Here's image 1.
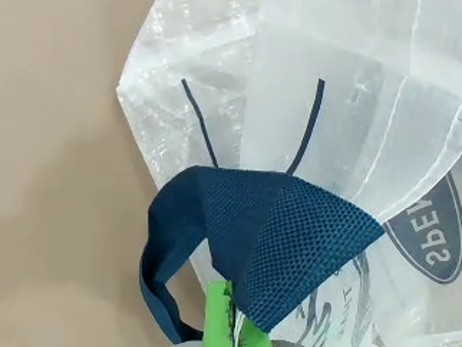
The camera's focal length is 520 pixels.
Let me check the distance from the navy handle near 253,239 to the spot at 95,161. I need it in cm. Somewhere around 16 cm.
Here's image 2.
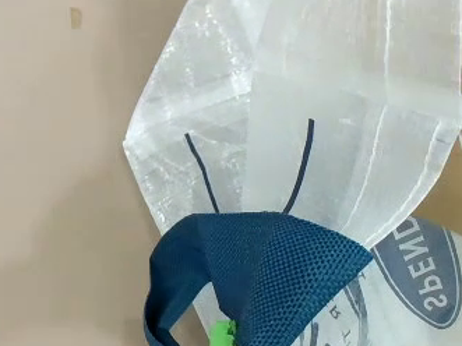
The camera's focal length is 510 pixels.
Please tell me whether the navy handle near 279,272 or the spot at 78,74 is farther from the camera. That's the spot at 78,74.
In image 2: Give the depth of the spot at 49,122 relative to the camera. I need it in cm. 27 cm or so.
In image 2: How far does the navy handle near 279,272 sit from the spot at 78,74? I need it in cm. approx 19 cm
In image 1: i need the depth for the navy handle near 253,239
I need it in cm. It's 14 cm away.
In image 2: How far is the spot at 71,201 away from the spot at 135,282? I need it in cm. 6 cm
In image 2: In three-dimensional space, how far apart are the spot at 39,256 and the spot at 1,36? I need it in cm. They're about 12 cm apart.
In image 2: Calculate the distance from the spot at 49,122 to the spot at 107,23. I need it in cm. roughly 7 cm
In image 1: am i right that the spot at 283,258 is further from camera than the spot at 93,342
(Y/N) N
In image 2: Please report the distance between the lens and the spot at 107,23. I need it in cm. Around 28 cm.
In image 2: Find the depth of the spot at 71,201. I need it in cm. Estimated at 27 cm.
